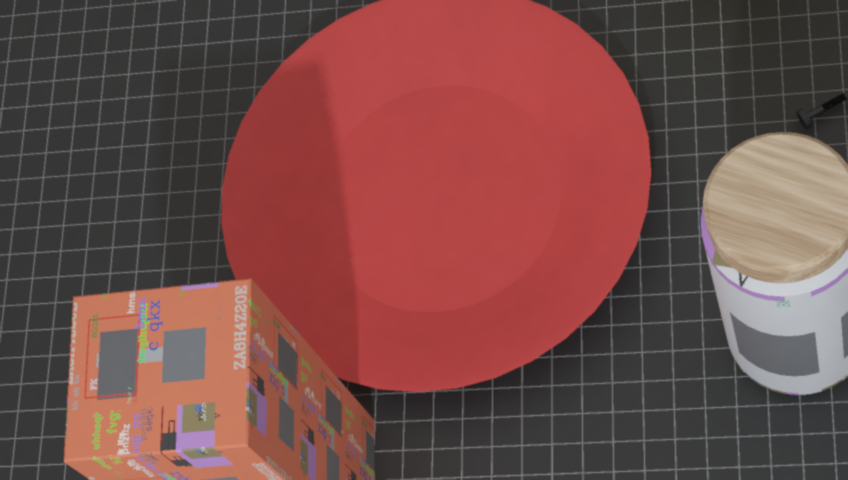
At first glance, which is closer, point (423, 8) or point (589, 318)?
point (589, 318)

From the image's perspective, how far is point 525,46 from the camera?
0.918m

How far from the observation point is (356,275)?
2.965 feet

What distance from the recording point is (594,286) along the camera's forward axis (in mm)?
857

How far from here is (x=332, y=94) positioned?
0.936 m

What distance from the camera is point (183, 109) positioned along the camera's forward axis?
96.5 centimetres

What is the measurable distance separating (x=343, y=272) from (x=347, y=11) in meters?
0.145

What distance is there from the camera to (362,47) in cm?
93.7

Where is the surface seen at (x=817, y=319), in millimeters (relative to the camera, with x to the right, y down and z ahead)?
(156, 31, 746)

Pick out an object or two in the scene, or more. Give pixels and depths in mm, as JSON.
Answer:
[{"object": "jar", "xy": [781, 259], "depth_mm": 703}, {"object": "bolt", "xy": [818, 110], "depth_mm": 879}]

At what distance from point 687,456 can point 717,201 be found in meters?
0.164

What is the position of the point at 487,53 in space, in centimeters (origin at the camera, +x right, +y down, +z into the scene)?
(3.1, -9.1, 92.6)

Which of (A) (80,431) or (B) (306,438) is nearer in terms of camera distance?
(A) (80,431)

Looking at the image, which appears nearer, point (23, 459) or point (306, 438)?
point (306, 438)

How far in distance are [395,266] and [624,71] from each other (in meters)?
0.147

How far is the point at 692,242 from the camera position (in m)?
0.876

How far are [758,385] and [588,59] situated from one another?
177mm

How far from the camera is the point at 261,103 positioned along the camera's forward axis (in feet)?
3.055
